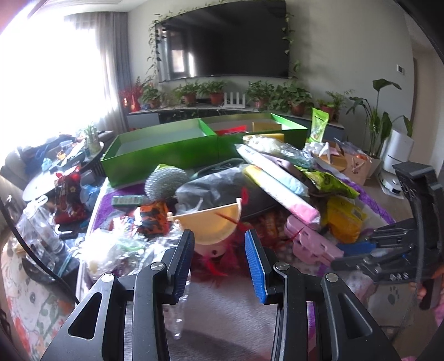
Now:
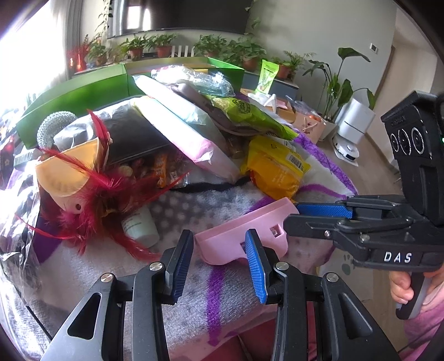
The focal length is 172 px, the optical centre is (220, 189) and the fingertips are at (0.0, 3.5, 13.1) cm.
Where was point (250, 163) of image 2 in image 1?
[329, 218]
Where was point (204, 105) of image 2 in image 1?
[301, 178]
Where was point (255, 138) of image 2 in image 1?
[330, 198]
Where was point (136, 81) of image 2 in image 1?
[238, 150]
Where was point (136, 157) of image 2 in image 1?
[254, 215]
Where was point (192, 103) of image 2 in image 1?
[294, 177]
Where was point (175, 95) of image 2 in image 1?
[281, 170]
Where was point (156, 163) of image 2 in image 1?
[266, 219]
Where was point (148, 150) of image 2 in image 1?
[261, 211]
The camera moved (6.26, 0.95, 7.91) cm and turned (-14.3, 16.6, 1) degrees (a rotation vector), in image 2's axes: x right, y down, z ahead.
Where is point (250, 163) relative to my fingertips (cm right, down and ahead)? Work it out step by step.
Match in image 1: (329, 218)
Lens distortion: too large to triangulate
Estimated depth ≈ 18.2 cm
Right of the camera = (x − centre x) × depth ÷ focal length = (250 − 220) × 18.2 ÷ 172 = 3.2 cm
Down from the camera = (y − centre y) × depth ÷ focal length = (163 − 189) × 18.2 ÷ 172 = -2.8 cm
Offset = (right, down, depth) − fingertips = (3.2, -2.8, 18.2) − (0.0, 3.5, 13.1) = (3.2, -6.3, 5.1) cm
Between the fingers? no
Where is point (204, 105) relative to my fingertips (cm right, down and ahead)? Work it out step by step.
Match in image 1: (301, 178)
Lens distortion: too large to triangulate
Estimated depth ≈ 15.9 cm
Right of the camera ≈ -1.7 cm
Down from the camera ≈ -8.5 cm
Offset = (right, down, depth) − fingertips = (-1.7, -8.5, 15.9) − (0.0, 3.5, 13.1) = (-1.7, -12.0, 2.8) cm
Between the fingers? no
